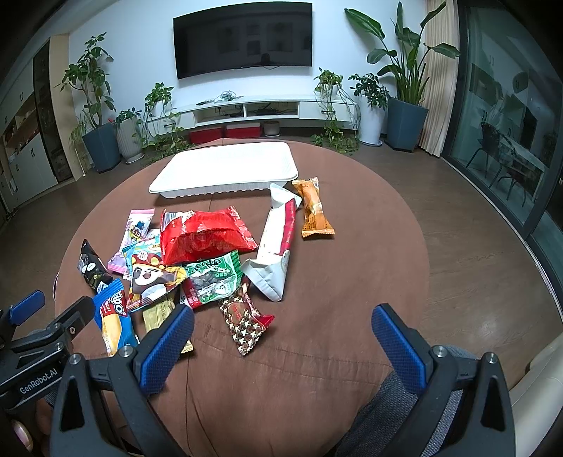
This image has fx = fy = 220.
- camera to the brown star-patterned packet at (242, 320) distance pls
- It's about 0.17 meters away.
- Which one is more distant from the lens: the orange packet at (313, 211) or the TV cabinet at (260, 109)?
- The TV cabinet is deeper.
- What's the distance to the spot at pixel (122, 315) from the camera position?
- 0.17 meters from the camera.
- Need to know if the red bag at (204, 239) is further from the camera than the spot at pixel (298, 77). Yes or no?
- no
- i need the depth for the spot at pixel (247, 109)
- Depth: 1.73 meters.
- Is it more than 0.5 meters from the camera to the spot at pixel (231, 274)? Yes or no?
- no
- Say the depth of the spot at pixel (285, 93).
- The camera is 1.75 meters from the spot at pixel (285, 93).
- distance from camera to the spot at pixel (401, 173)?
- I'd say 1.51 meters.
